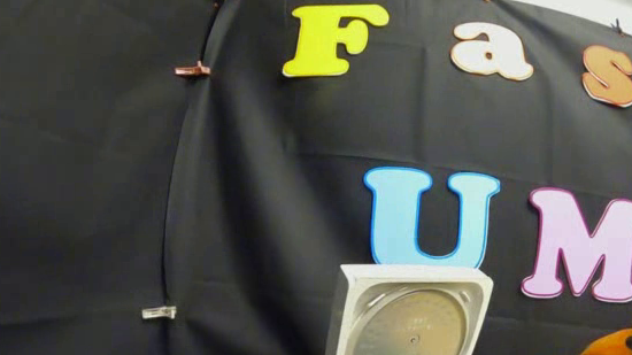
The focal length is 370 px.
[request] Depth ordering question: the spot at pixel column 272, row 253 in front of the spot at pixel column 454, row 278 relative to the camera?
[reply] No
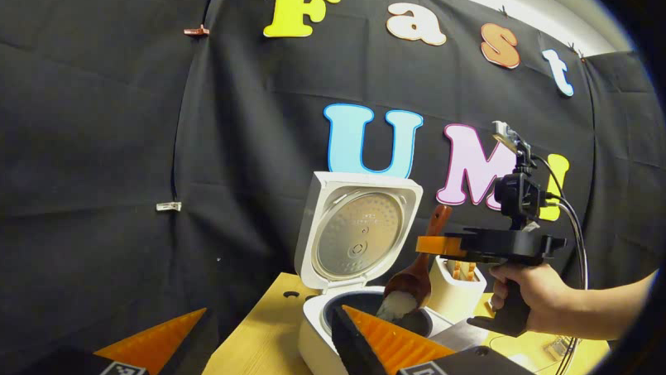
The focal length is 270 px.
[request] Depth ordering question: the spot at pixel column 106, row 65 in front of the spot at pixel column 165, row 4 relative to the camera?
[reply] Yes
